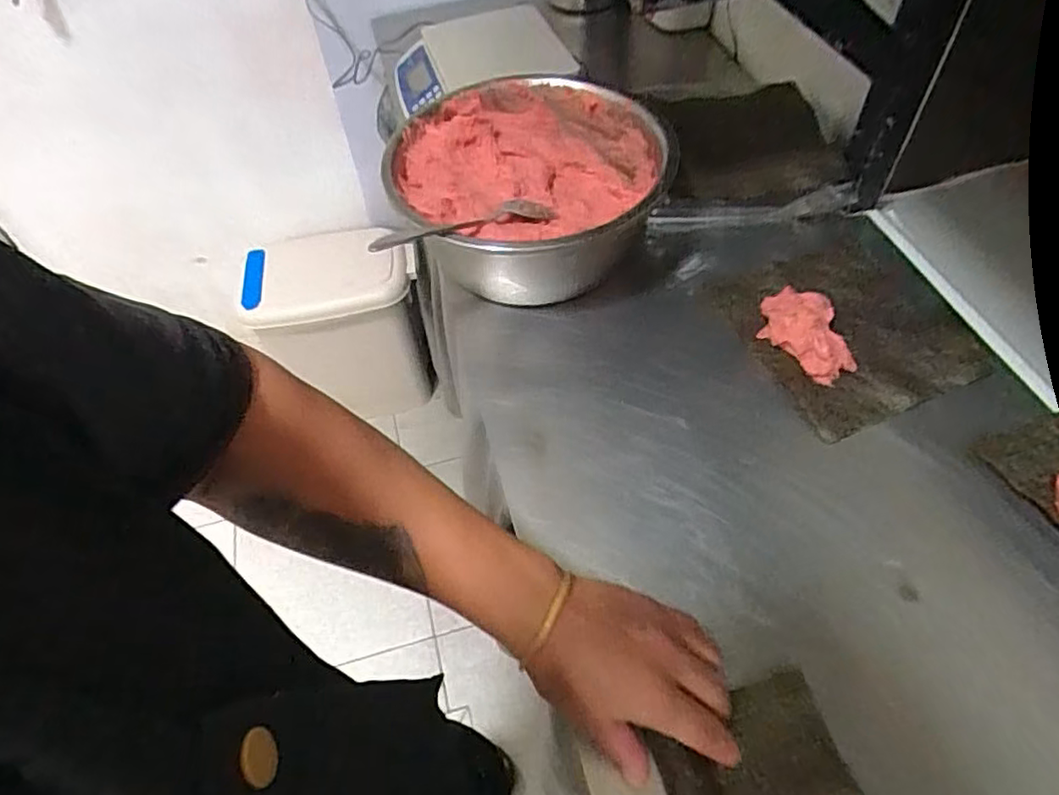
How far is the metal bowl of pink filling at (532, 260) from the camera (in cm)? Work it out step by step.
Opposite edges: (380, 172), (676, 172)
Actual size ≈ 31.8 cm
Apparent size = 676 − 380 = 296 px
Focal length ≈ 640 px
Depth = focal length × actual size ÷ apparent size = 640 × 31.8 ÷ 296 = 68.8 cm
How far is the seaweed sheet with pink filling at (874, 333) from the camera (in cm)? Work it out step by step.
Opposite edges: (710, 288), (989, 372)
Actual size ≈ 28.4 cm
Apparent size = √((989 − 710)² + (372 − 288)²) = 291 px
Depth = focal length × actual size ÷ apparent size = 640 × 28.4 ÷ 291 = 62.5 cm
